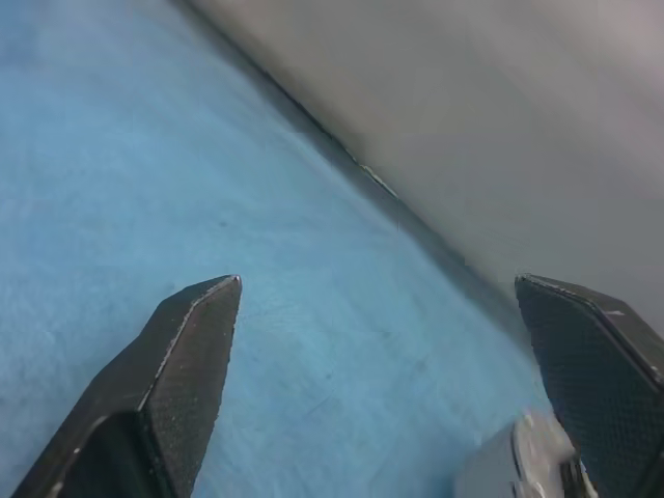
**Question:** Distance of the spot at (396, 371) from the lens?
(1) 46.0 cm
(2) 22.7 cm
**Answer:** 2

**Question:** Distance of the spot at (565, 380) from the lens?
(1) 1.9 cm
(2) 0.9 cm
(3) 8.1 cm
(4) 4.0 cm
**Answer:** 3

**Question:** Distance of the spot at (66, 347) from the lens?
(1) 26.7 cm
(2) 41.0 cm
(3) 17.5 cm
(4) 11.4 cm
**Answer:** 4

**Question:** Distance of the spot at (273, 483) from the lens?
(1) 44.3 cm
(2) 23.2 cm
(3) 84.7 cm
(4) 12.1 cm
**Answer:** 4

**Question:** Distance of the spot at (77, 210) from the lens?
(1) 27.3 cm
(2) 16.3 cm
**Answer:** 2

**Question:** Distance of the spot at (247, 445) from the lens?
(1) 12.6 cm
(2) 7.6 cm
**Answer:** 1

